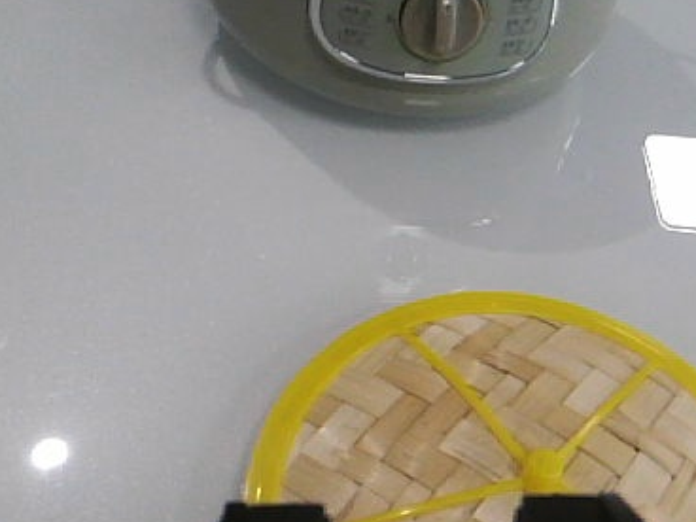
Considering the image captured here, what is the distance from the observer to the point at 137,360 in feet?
1.342

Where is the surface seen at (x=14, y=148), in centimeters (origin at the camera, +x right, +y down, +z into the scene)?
(-16.8, -5.6, 49.0)

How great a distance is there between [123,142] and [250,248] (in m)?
0.098

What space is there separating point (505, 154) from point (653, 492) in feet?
0.752

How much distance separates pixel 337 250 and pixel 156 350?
4.04 inches

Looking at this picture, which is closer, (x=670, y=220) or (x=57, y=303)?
(x=57, y=303)

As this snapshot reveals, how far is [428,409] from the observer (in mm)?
369

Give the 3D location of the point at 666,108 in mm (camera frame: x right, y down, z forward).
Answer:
(193, -92, 561)

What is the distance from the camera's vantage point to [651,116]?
55.4 cm

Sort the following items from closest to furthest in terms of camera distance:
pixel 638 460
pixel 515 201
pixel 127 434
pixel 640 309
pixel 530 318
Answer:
pixel 638 460, pixel 127 434, pixel 530 318, pixel 640 309, pixel 515 201

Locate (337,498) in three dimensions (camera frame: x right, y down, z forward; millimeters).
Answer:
(-4, 88, 344)

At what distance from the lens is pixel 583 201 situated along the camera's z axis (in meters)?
0.500

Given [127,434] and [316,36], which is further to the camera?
[316,36]

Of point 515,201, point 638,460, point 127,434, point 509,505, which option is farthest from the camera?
point 515,201

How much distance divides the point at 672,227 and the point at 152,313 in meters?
0.273

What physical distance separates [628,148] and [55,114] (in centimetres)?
31.5

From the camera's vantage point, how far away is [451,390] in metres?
0.376

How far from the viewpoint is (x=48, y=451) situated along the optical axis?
37.6 centimetres

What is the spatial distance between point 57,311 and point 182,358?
0.199 ft

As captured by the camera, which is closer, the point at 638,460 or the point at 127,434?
the point at 638,460

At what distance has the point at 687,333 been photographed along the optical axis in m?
0.444

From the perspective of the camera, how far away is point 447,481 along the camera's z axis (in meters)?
0.343

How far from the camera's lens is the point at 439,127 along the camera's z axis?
20.87 inches
